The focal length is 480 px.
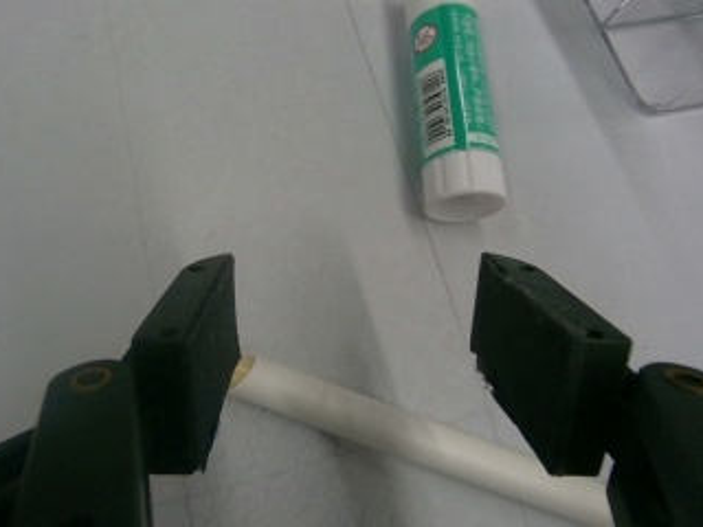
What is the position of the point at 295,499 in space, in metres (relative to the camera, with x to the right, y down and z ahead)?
(-0.016, 0.067, 0.134)

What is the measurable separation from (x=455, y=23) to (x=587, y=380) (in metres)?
0.134

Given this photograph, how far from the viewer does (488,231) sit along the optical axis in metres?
0.171

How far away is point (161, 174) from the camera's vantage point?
0.511 ft

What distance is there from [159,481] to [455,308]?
0.341 feet

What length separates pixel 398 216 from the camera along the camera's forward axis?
0.546ft

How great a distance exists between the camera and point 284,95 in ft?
0.568

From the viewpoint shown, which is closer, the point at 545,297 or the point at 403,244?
the point at 545,297

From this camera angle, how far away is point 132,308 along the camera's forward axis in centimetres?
14.1

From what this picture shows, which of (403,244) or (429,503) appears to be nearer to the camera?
(429,503)

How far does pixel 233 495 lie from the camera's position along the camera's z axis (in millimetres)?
132

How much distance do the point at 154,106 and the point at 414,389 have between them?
0.130 metres

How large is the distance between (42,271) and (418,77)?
0.137 metres

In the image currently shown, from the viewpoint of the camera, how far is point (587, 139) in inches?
7.50

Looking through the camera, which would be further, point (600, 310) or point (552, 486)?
point (600, 310)

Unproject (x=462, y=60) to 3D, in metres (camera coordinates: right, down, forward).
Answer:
(0.036, -0.066, 0.159)

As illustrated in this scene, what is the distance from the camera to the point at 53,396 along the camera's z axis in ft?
0.196

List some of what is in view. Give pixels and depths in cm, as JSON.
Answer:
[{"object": "thin white stick", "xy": [398, 431], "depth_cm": 13.4}]
